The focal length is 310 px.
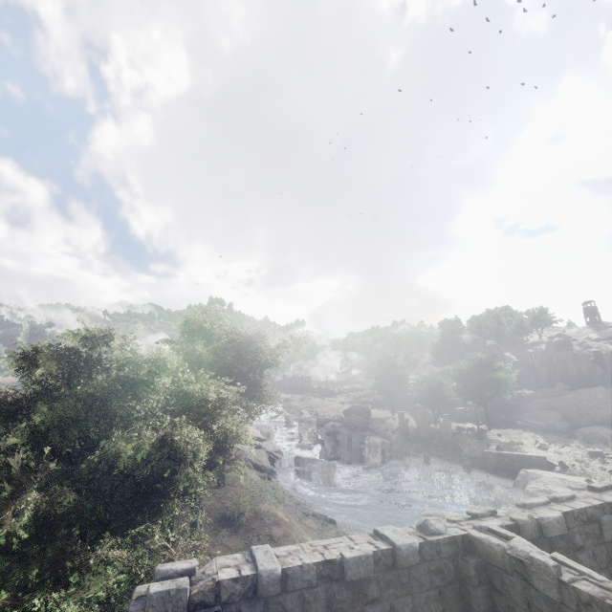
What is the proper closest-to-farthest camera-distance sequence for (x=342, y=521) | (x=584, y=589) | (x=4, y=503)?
(x=584, y=589)
(x=4, y=503)
(x=342, y=521)

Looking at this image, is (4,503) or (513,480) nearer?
(4,503)

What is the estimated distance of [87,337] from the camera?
895 cm

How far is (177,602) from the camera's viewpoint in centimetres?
432

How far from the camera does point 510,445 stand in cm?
4169

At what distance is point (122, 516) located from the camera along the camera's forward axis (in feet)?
28.0

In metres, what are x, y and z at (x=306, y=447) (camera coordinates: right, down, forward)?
(0.08, 24.99, 54.22)

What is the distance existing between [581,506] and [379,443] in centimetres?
4362

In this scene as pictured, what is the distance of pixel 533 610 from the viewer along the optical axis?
482 cm

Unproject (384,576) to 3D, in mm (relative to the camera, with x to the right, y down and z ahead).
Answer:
(1368, 4683, 5305)

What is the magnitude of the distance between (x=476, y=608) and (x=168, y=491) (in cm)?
863

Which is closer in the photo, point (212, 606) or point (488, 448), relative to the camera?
point (212, 606)

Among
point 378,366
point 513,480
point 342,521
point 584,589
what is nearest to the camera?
point 584,589

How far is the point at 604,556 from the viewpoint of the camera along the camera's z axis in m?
6.71

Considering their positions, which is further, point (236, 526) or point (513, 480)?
point (513, 480)

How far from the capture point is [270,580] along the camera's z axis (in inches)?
185

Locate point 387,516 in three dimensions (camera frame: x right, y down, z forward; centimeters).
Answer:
(763, 1967, 2855)

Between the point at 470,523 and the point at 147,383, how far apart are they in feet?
28.5

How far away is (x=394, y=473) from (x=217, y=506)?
30197 millimetres

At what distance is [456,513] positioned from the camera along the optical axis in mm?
26188

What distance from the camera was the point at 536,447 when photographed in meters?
40.8

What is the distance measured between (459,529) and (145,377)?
27.7 feet

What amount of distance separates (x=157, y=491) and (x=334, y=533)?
56.3ft
